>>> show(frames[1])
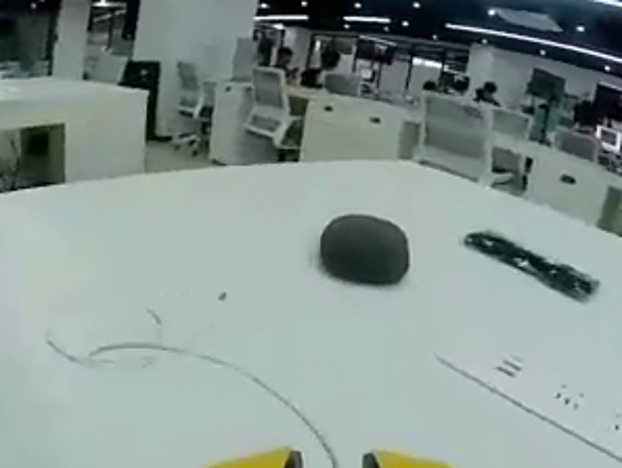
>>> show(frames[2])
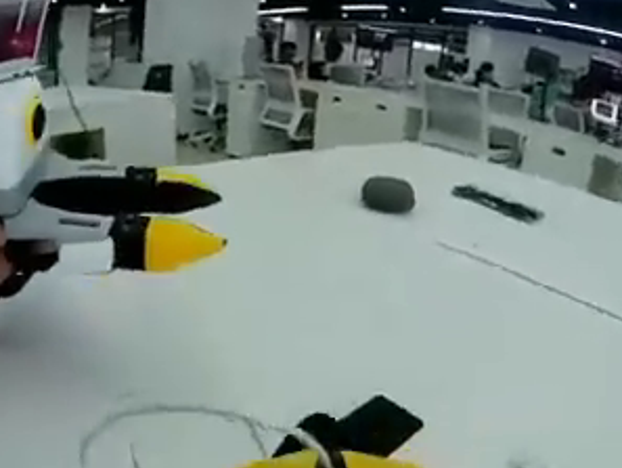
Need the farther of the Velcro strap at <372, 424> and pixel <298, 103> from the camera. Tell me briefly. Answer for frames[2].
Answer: As for the Velcro strap at <372, 424> and pixel <298, 103>, the farther away is pixel <298, 103>.
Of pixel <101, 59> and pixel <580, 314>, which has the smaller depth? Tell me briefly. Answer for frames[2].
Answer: Of pixel <101, 59> and pixel <580, 314>, the lower depth value goes to pixel <580, 314>.
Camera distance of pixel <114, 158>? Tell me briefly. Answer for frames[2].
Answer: Pixel <114, 158> is at a depth of 1.98 metres.
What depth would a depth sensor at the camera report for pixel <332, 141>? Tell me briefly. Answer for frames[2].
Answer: The z-distance from the camera to pixel <332, 141> is 3.07 metres.
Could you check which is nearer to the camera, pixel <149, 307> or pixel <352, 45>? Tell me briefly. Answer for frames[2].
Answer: Of pixel <149, 307> and pixel <352, 45>, nearest the camera position is pixel <149, 307>.
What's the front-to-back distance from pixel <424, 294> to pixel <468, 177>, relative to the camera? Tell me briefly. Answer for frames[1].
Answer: The difference in camera distance, pixel <468, 177> minus pixel <424, 294>, is 1.77 metres.
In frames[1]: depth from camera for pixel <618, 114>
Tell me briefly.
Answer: The distance between the lens and pixel <618, 114> is 3.76 metres.
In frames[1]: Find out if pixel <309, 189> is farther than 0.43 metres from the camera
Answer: yes
